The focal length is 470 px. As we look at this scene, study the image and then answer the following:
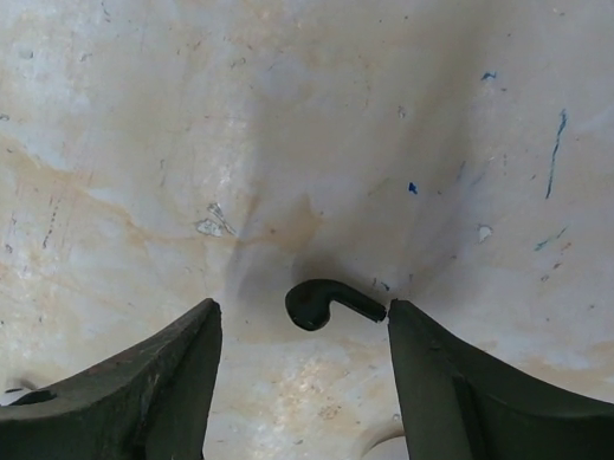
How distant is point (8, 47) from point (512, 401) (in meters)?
0.149

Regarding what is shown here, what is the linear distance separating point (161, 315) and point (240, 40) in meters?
0.098

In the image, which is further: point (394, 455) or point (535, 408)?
point (394, 455)

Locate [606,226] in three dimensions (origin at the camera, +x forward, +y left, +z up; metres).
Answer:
(0.131, -0.087, 0.001)

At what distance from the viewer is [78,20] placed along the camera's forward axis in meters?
0.124

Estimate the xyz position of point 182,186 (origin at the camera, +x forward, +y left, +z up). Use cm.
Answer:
(14.2, 3.8, 1.3)

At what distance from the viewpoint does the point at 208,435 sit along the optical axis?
19.3 centimetres

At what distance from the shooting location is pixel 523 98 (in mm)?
119

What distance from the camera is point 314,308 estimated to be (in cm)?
14.8

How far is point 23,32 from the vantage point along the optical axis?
0.418ft

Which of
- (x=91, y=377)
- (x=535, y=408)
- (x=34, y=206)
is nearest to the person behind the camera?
(x=535, y=408)

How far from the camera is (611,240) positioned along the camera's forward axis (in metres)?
0.133

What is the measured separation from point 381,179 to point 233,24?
0.057 meters

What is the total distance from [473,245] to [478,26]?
6.1 centimetres

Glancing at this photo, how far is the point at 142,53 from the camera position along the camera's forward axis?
12.6cm

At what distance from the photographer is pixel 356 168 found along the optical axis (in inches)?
5.23

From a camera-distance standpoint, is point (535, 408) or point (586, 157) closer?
point (535, 408)

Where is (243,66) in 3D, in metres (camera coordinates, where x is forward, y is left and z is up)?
(0.124, 0.017, 0.043)

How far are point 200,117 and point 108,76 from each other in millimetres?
27

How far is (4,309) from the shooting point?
17.4 centimetres

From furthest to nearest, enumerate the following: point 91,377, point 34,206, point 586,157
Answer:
point 34,206 → point 586,157 → point 91,377

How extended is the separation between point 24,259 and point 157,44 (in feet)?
0.302
